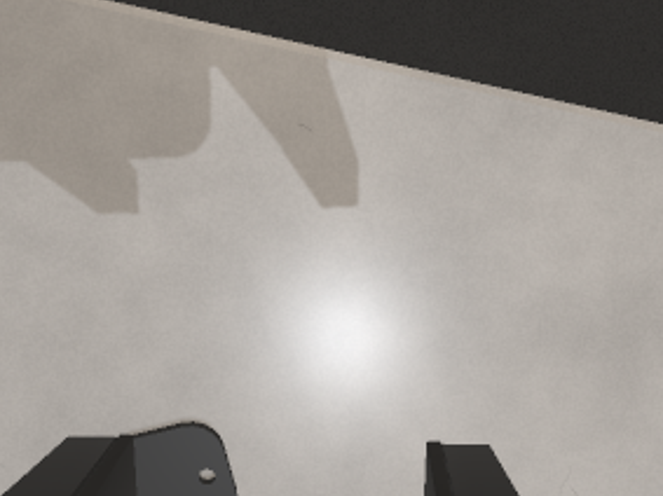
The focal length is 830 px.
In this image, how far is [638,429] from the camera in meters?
0.205

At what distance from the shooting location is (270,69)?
0.601 feet

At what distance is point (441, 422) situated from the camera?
0.201 meters

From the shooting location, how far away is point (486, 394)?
20.1 cm

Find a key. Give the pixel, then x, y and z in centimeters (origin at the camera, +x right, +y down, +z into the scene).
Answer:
(179,483), at (-3.7, 5.7, 19.6)

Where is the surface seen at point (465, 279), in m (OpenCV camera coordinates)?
(0.032, 0.008, 0.195)

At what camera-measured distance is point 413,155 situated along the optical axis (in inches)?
7.43

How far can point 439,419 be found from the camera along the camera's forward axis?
201mm

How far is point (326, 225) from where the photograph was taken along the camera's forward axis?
19.0cm

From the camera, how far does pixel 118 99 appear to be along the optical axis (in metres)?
0.182
